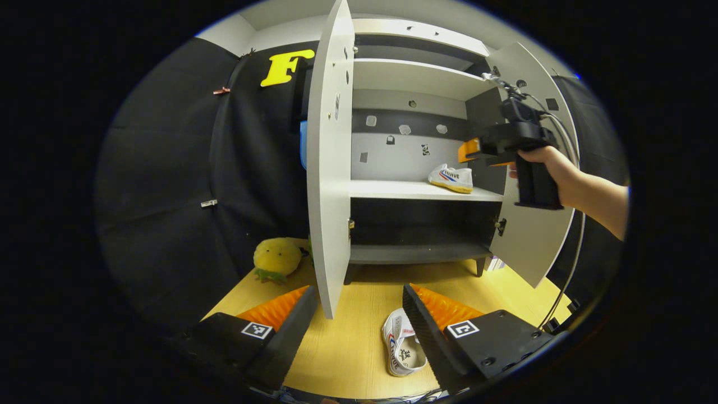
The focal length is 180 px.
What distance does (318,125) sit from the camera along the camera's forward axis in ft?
0.508

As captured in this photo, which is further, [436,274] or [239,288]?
[436,274]

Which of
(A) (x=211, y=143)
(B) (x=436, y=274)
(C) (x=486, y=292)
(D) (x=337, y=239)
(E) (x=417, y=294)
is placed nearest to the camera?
(E) (x=417, y=294)

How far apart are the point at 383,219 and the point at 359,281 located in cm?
29.8

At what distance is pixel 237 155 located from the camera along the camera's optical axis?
2.349 feet

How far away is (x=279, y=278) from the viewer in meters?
0.471

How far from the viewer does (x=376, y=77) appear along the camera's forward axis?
1.521 ft

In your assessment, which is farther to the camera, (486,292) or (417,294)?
(486,292)

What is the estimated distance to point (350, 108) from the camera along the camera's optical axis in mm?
367

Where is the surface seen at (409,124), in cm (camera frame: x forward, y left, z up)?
(62.0, -20.1, 35.6)

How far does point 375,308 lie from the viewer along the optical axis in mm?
396

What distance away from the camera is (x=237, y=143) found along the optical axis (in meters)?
0.701

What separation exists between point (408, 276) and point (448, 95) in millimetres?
792

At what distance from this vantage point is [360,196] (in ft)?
1.408

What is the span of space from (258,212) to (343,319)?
69.7 cm

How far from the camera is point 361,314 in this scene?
37.5cm

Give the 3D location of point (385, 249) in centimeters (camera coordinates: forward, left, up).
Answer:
(50.4, -7.9, -15.0)

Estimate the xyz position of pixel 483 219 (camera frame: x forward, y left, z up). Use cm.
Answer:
(50.4, -42.6, -6.0)

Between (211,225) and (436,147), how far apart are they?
3.692ft

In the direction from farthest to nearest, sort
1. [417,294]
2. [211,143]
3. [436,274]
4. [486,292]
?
[211,143]
[436,274]
[486,292]
[417,294]

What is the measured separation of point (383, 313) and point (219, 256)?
86.8 centimetres

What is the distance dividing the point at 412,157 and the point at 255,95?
86.2cm

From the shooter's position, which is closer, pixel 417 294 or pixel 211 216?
pixel 417 294
